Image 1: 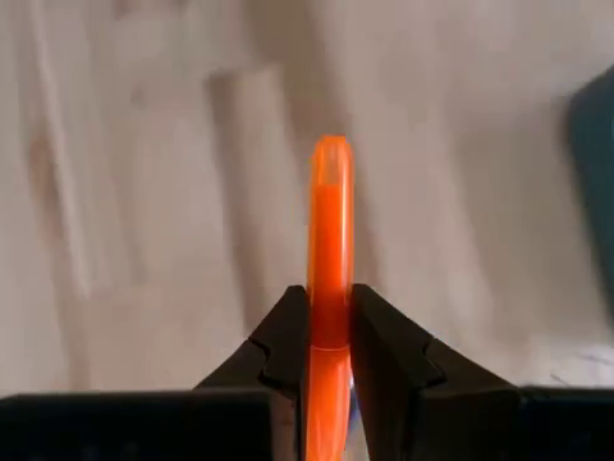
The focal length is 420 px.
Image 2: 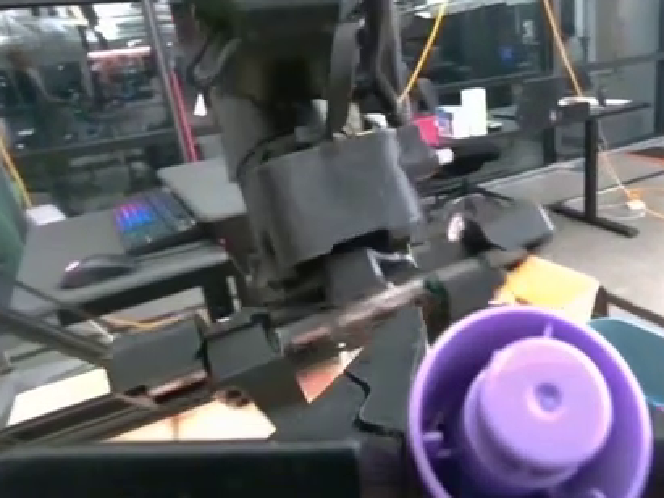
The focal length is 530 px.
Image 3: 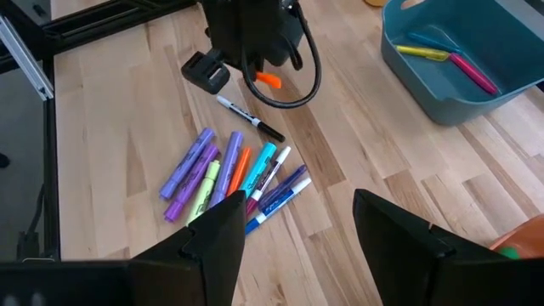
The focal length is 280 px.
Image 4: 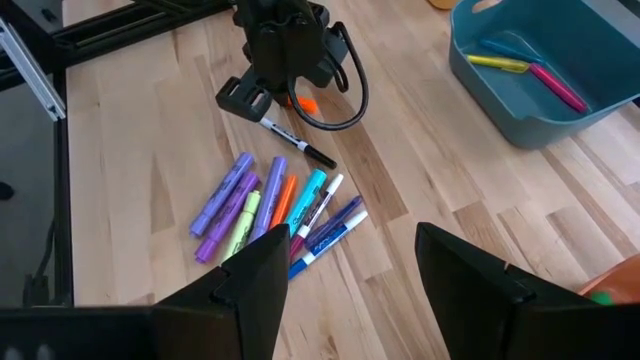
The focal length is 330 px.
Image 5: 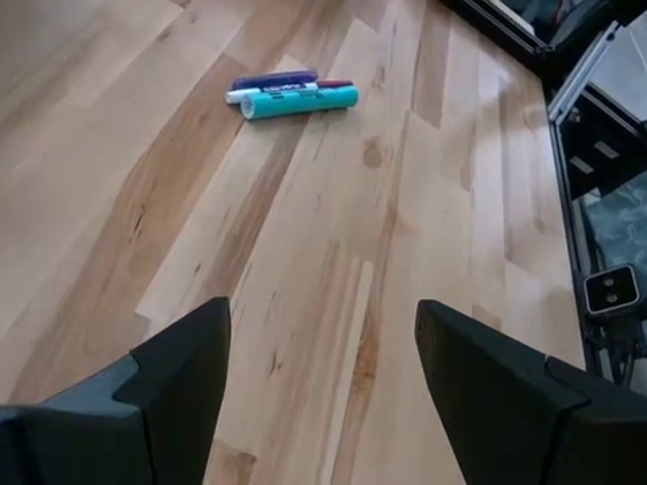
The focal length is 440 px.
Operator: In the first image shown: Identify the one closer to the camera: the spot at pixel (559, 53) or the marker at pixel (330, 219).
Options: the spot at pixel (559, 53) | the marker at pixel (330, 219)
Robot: the marker at pixel (330, 219)
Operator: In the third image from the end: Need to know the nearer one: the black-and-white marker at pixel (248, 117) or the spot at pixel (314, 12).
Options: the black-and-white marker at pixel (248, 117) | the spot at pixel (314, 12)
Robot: the black-and-white marker at pixel (248, 117)
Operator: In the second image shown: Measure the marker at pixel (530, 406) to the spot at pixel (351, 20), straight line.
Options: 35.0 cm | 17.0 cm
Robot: 17.0 cm
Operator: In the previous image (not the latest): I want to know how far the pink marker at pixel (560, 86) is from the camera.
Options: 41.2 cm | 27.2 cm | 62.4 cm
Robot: 41.2 cm
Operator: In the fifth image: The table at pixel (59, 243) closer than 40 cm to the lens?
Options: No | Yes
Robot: Yes
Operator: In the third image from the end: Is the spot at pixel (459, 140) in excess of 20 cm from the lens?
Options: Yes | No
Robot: Yes
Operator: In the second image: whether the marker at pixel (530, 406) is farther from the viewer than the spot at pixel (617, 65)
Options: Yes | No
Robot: No
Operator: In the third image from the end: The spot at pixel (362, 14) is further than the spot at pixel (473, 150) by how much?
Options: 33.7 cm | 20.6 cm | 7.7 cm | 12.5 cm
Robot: 12.5 cm
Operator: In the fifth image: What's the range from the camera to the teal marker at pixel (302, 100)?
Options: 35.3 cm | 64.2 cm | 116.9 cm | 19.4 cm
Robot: 35.3 cm
